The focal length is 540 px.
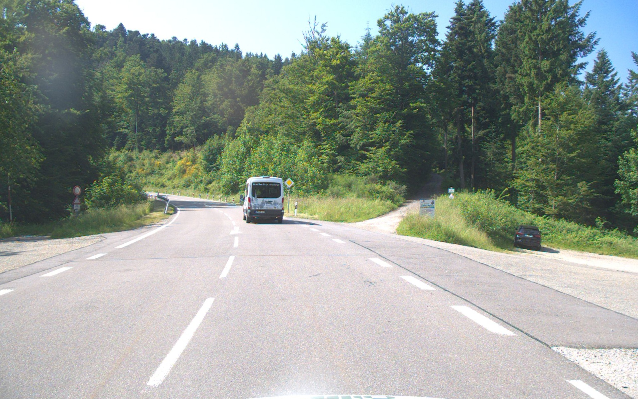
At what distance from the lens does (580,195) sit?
48381 millimetres

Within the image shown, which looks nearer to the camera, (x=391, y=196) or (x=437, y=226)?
(x=437, y=226)

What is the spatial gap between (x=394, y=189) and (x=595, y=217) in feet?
68.3

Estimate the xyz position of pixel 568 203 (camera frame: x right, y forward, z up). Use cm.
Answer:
(2212, 4860, -60)

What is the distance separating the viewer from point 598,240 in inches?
1721

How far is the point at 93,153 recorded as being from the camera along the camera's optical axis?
7182 cm

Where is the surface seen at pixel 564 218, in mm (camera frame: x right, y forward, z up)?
(21677, 48382, -1911)

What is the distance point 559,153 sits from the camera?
51.6 metres

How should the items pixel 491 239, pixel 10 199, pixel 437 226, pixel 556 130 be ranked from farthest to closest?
pixel 556 130 → pixel 10 199 → pixel 491 239 → pixel 437 226

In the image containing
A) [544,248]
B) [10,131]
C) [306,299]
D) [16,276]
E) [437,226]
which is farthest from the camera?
[544,248]

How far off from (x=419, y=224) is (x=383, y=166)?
3115 centimetres

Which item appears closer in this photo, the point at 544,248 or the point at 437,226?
the point at 437,226

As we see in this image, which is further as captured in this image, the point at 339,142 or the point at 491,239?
the point at 339,142

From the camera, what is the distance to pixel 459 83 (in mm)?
70633

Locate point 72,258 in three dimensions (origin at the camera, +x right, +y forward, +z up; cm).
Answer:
(-676, 1439, -159)

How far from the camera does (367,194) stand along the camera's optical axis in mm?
51552

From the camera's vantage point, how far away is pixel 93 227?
29.3 m

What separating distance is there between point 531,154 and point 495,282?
4805 centimetres

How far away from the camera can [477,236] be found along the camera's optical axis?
105 feet

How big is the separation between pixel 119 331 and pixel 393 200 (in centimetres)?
4716

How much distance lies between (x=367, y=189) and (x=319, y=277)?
41761 millimetres

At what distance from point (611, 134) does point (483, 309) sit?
56060 millimetres

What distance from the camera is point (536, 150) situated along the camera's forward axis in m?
51.8
